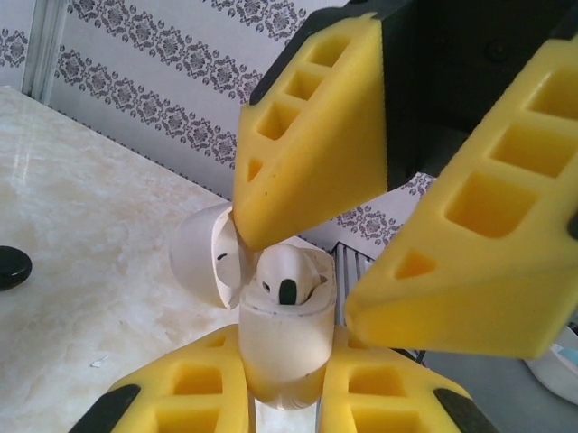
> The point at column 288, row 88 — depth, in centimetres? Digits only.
9.6
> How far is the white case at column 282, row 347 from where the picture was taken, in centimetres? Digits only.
6.8
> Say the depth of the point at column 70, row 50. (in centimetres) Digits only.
72.3
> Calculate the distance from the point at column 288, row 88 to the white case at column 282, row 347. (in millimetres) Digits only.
66
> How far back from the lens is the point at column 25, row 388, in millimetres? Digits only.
269
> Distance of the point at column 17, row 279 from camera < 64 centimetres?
yes
